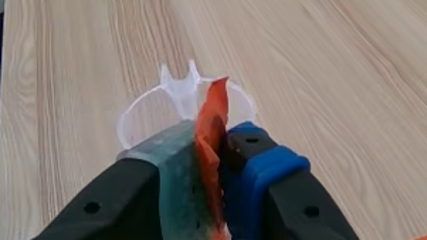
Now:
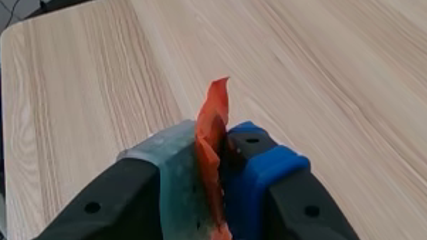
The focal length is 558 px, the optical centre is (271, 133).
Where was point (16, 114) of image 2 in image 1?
[17, 47]
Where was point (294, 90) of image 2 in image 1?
[322, 42]
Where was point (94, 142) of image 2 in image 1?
[99, 80]
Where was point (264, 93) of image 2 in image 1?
[289, 42]
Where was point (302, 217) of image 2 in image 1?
on the gripper
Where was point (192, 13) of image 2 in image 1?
out of view
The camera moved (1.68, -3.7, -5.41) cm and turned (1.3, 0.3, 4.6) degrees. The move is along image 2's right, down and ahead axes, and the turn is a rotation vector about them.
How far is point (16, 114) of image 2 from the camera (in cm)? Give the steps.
In image 1: (17, 47)
Lens distortion: small
Corrected for the turn = (17, 47) rotated by (-1.3, -0.3, -4.6) degrees = (9, 80)
Parallax in y = 80 - 114 = -34 px
Pixels from centre = 80 - 133 = -53 px
Depth = (focal length · move down - pixels from centre · move ahead) / parallax = (558 · (-3.7) - (-53) · (-5.41)) / (-34) = (-2064.6 - 286.73) / (-34) = -2351.33 / (-34) = 69.2 cm
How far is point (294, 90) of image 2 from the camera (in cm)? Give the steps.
In image 1: (322, 42)
Lens distortion: small
Corrected for the turn = (322, 42) rotated by (-1.3, -0.3, -4.6) degrees = (312, 51)
Parallax in y = 51 - 90 = -39 px
Pixels from centre = 51 - 133 = -82 px
Depth = (focal length · move down - pixels from centre · move ahead) / parallax = (558 · (-3.7) - (-82) · (-5.41)) / (-39) = (-2064.6 - 443.62) / (-39) = -2508.22 / (-39) = 64.3 cm
